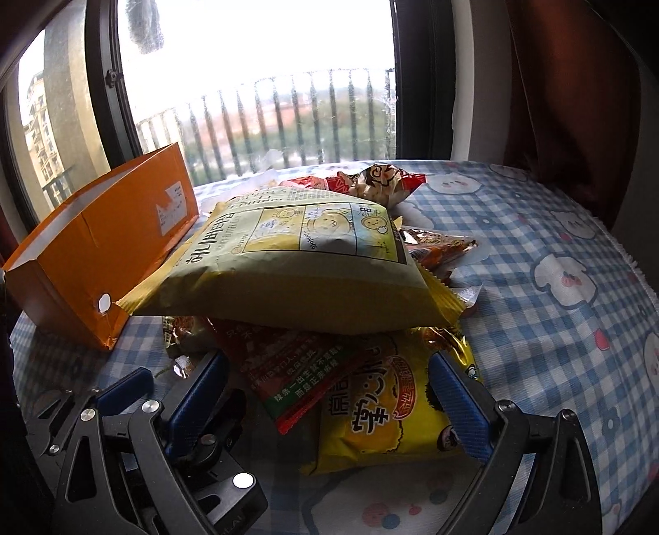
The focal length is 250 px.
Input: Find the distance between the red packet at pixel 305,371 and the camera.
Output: approximately 113 mm
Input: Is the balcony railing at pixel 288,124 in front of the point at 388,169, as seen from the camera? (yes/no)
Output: no
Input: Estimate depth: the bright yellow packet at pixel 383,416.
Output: approximately 98 mm
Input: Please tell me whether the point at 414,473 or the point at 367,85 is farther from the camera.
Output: the point at 367,85
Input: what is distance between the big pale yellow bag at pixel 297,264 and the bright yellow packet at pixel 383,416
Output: approximately 78 mm
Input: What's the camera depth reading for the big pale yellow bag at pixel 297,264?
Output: approximately 111 mm
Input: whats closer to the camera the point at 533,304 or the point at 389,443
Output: the point at 389,443
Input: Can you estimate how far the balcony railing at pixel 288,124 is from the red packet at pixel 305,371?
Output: approximately 2003 mm
